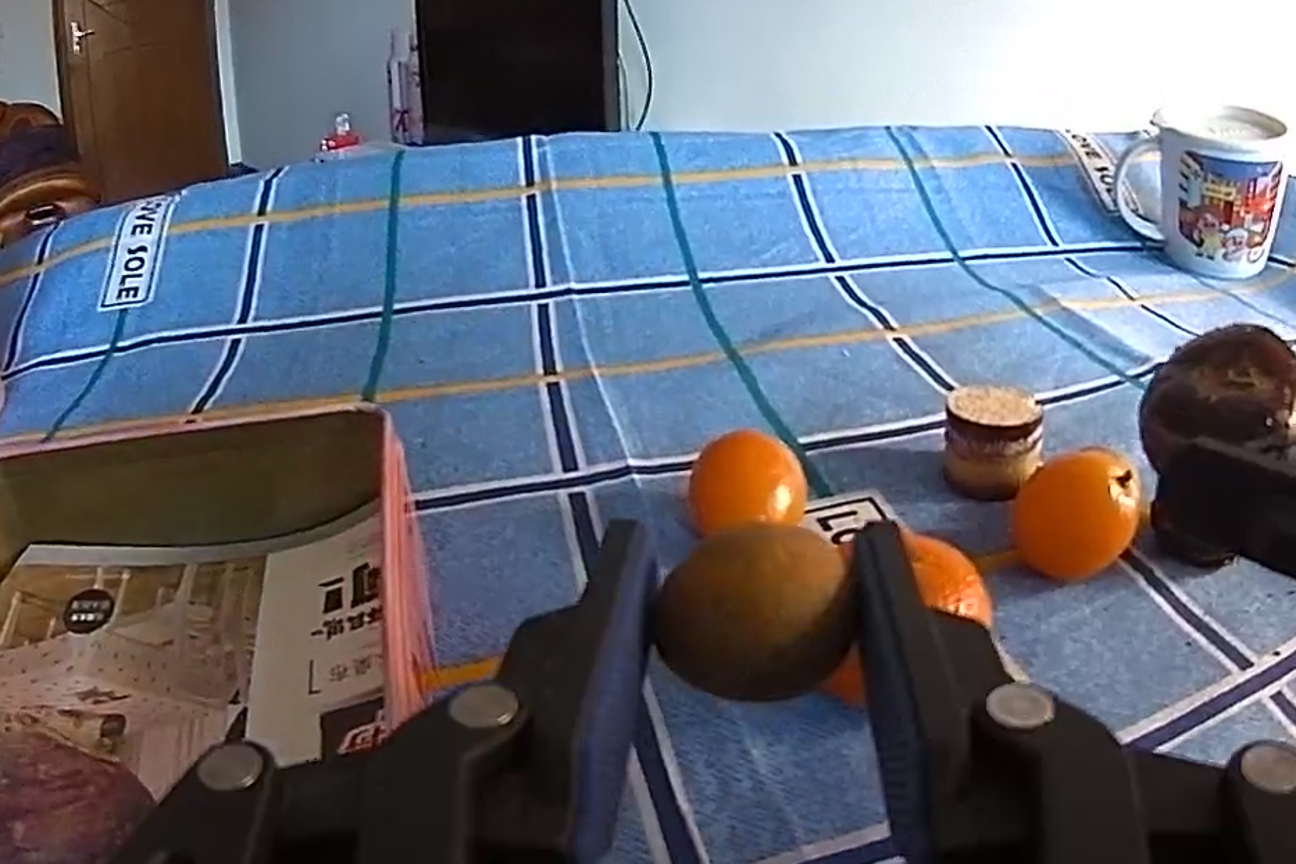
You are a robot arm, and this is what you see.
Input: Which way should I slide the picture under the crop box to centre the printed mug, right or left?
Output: Left
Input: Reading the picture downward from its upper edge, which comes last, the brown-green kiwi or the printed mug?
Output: The brown-green kiwi
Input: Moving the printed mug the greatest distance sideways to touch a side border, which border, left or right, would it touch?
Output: Left
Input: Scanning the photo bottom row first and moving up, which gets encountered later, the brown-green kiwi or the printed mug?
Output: The printed mug
